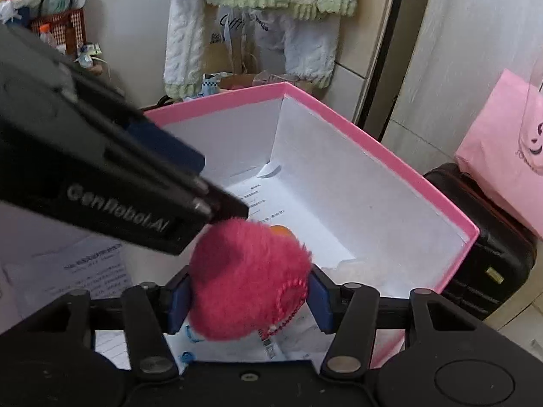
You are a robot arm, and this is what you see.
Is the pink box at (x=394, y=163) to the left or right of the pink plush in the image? right
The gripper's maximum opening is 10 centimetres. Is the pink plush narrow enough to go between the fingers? yes
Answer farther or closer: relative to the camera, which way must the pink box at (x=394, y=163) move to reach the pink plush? closer
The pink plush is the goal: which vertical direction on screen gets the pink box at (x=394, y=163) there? down
